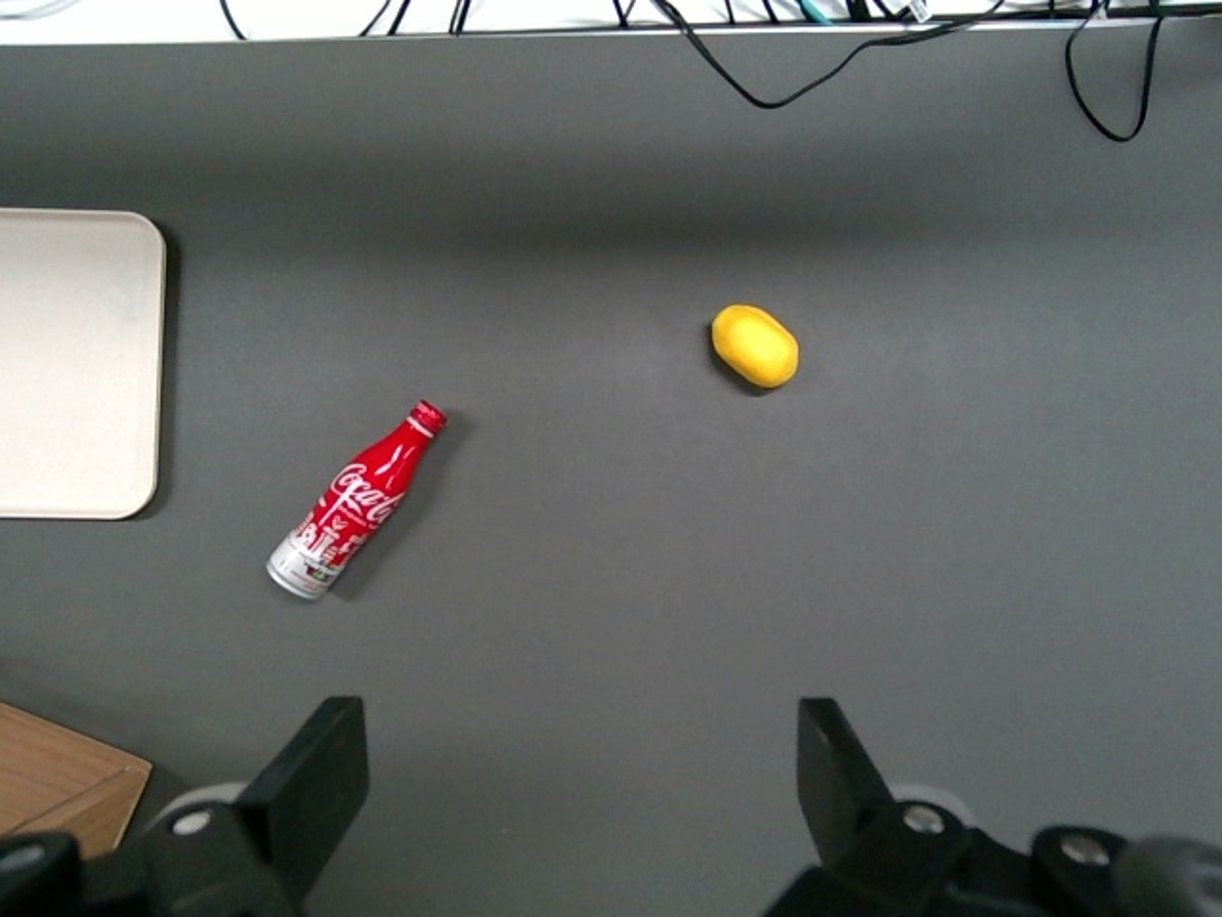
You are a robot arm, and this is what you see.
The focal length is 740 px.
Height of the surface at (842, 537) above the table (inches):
0.0
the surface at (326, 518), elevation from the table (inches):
1.6
